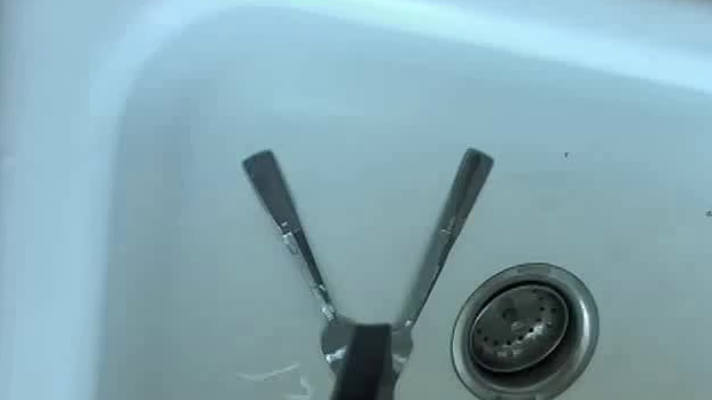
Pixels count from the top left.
What width must the gripper clear to close on the drain at pixel (x=524, y=335), in cm? Format: JSON
Answer:
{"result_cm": 11.4}
From the camera, how far is the drain at pixel (x=524, y=335), in cm? Format: JSON
Answer:
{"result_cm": 62.3}
